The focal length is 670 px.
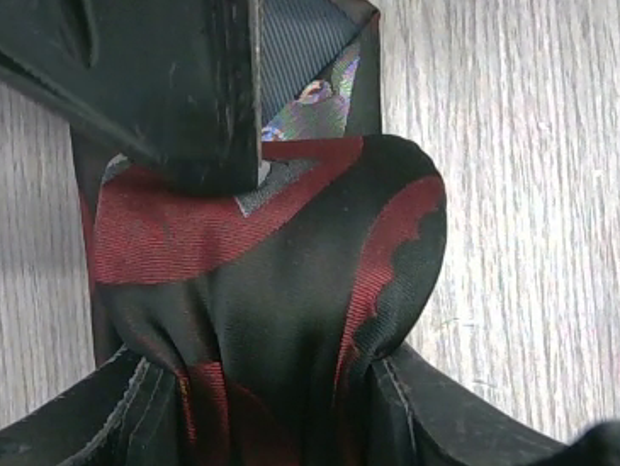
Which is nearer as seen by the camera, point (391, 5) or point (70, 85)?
point (70, 85)

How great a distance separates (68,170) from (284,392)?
0.092 metres

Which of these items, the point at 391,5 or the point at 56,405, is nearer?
the point at 56,405

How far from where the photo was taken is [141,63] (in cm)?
9.0

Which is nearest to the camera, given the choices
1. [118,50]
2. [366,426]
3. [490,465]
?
[490,465]

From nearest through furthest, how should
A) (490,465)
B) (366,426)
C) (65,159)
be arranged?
(490,465)
(366,426)
(65,159)

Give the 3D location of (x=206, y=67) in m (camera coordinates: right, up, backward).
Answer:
(-0.014, 0.023, -0.091)

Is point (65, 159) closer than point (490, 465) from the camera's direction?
No

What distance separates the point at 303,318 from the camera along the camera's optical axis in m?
0.109

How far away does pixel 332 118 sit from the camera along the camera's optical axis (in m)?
0.165

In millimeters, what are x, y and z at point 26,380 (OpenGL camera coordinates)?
(-72, -37, -166)

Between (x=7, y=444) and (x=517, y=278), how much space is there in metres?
0.131

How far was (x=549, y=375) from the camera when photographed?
170mm

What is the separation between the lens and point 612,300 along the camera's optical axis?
17.1 cm

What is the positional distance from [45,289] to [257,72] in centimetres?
10.3

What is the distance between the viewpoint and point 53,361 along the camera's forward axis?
16.7 centimetres

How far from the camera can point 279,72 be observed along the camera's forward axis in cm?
16.4

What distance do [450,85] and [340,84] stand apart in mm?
29

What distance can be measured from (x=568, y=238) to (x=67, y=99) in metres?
0.128

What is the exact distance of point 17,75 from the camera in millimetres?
89

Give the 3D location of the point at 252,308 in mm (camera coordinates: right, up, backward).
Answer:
(-9, -12, -108)

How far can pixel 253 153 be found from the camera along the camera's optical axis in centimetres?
10.6

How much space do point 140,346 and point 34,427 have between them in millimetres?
29
